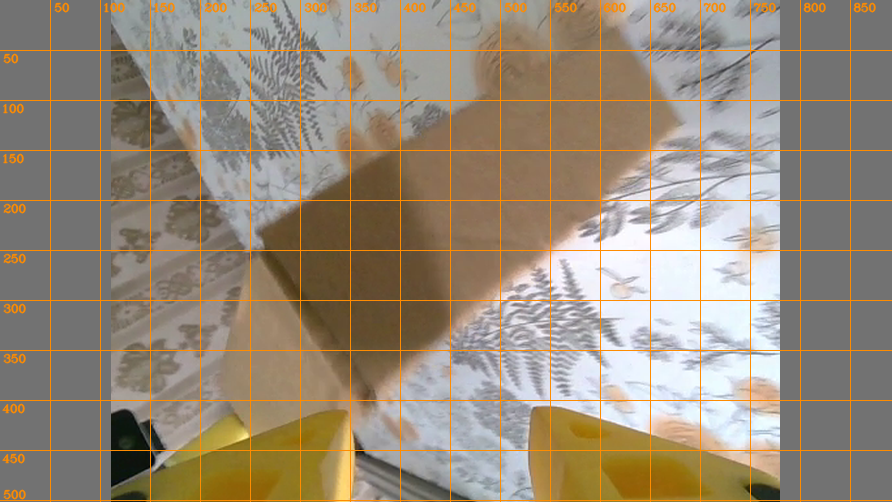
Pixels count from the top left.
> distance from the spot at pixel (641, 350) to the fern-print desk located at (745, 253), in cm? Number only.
7.5
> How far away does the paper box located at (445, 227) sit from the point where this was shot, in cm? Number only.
12.3
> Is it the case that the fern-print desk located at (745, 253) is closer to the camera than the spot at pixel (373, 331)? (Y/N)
N
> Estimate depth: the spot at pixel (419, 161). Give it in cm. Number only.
12.6
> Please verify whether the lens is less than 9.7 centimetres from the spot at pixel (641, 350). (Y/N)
N
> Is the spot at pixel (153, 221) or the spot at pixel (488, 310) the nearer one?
spot at pixel (488, 310)
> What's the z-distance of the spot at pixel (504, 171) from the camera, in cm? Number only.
13.3
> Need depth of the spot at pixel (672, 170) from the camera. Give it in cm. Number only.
18.2
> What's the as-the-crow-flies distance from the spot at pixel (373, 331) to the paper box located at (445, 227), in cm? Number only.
3.0
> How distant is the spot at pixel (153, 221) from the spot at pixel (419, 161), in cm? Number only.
63.9
